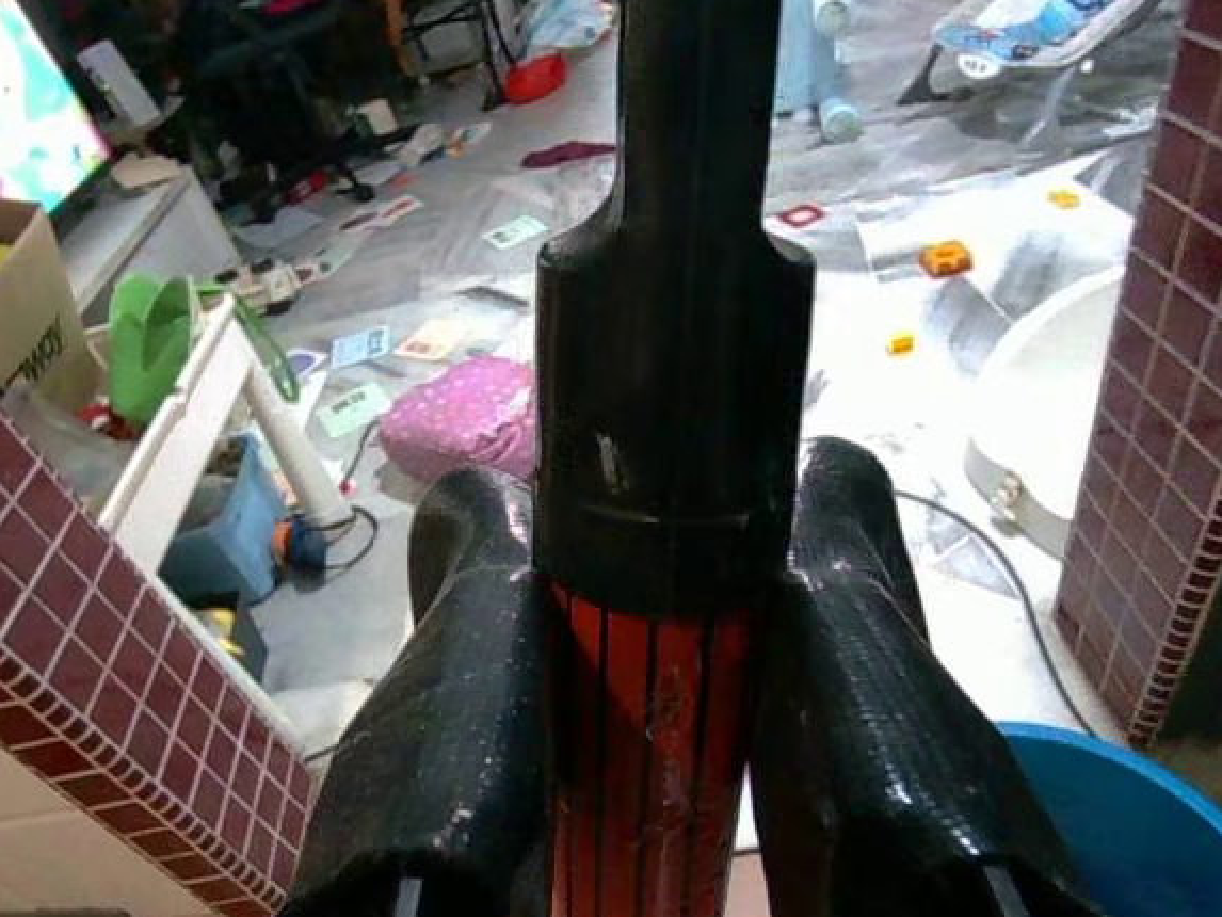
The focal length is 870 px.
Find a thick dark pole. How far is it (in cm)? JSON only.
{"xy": [674, 314], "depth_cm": 6.4}
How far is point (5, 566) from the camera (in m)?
0.629
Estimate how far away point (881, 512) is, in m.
0.087
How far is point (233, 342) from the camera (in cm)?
111.0
